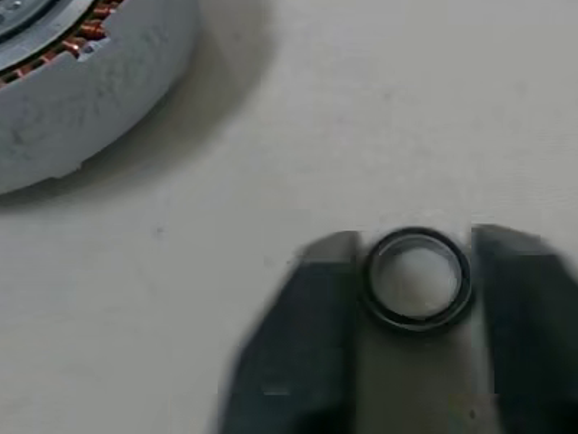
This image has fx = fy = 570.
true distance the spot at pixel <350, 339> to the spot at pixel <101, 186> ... 8.0cm.
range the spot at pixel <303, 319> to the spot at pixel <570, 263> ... 5.6cm.
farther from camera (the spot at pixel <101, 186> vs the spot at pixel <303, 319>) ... The spot at pixel <101, 186>.
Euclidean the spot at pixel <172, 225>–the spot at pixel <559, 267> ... 7.7cm.
